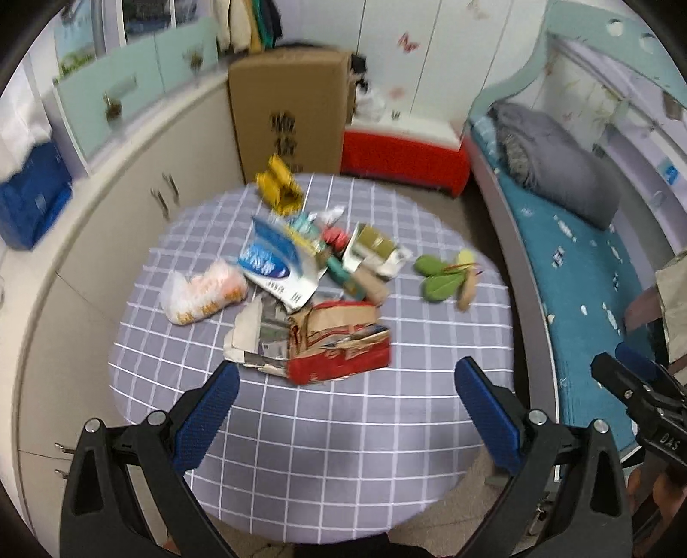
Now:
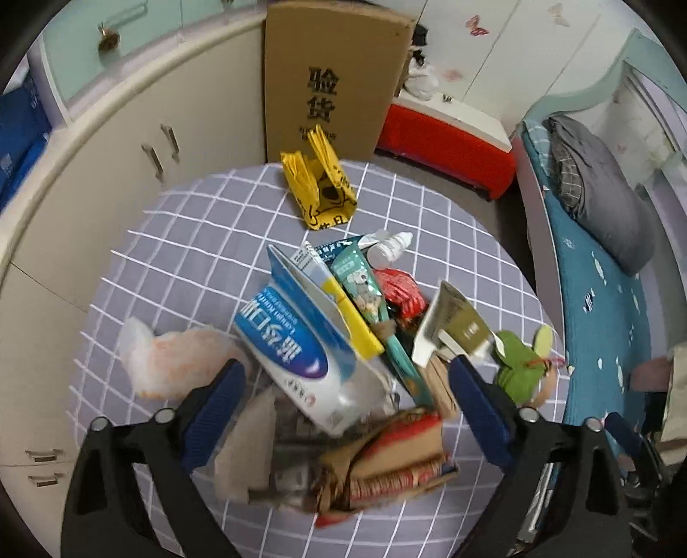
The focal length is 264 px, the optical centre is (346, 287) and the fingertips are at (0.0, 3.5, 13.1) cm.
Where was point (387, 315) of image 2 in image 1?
[325, 246]
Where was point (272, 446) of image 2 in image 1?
[260, 323]
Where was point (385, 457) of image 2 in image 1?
[329, 314]
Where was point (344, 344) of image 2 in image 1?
[298, 259]
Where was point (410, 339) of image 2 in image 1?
[340, 256]
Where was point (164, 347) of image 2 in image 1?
[195, 280]
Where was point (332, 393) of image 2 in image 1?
[293, 284]
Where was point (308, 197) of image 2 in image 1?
[273, 196]
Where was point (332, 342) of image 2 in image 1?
[292, 260]
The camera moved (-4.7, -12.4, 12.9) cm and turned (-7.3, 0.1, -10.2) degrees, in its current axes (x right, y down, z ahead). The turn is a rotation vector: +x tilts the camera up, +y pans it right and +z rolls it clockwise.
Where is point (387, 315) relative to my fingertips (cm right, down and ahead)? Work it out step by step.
Same point in image 1: (325, 246)
Lens distortion: small
With the camera's turn undone = (325, 246) rotated by (7.3, -0.1, 10.2) degrees = (335, 208)
Parallax in y = 208 − 315 = -107 px
Pixels from centre = 208 − 287 = -79 px
Depth = (focal length × move down − pixels from centre × move ahead) / parallax = (264 × (-12.4) − (-79) × 12.9) / (-107) = (-3273.6 − (-1019.1)) / (-107) = -2254.5 / (-107) = 21.1 cm
Right of the camera = (x − centre x) × depth / focal length = (387 − 346) × 21.1 / 264 = 3.3 cm
Down from the camera = (y − centre y) × depth / focal length = (315 − 287) × 21.1 / 264 = 2.2 cm
Offset = (right, down, depth) − fingertips = (3.3, 2.2, 21.1) − (0.0, 3.5, 13.1) = (3.3, -1.3, 8.0) cm
Between the fingers? no
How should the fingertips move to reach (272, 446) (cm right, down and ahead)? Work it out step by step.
Same point in image 1: (260, 323)
Lens distortion: too large to triangulate
Depth ≈ 15.4 cm
Right of the camera ≈ -5.1 cm
Down from the camera ≈ 11.0 cm
Offset = (right, down, depth) − fingertips = (-5.1, 11.0, 15.4) − (0.0, 3.5, 13.1) = (-5.1, 7.5, 2.3) cm
Between the fingers? no
